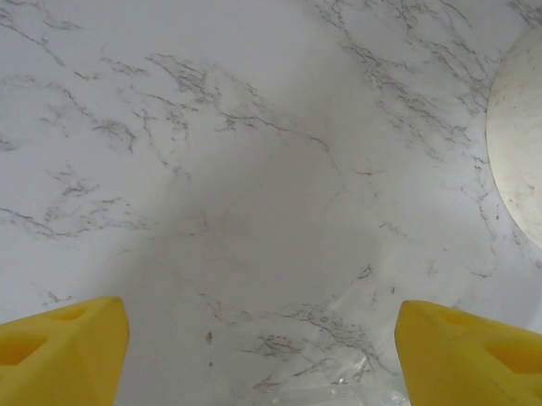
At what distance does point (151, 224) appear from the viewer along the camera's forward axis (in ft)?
0.717

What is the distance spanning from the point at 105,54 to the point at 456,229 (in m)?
0.279

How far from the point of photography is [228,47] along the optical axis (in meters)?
0.241

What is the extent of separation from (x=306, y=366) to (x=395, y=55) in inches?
9.33

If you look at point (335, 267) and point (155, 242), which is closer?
point (155, 242)

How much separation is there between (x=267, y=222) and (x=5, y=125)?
0.163m

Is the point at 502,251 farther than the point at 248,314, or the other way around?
the point at 502,251

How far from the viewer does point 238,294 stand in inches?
9.15

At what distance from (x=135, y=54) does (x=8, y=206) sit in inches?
4.52

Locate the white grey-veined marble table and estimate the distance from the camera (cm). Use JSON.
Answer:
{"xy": [241, 169], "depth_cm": 23.9}

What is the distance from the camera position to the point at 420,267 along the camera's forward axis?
0.277 m

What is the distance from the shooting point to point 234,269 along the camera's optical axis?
9.16 inches

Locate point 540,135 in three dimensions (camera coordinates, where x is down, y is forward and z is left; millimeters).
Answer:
(-47, 260, -189)

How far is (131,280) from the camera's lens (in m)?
0.213

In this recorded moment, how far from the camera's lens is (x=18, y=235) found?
0.642 feet

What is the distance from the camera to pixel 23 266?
19.6 cm

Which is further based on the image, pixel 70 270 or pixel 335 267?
pixel 335 267

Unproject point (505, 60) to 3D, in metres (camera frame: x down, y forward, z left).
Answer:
(-0.121, 0.313, -0.197)
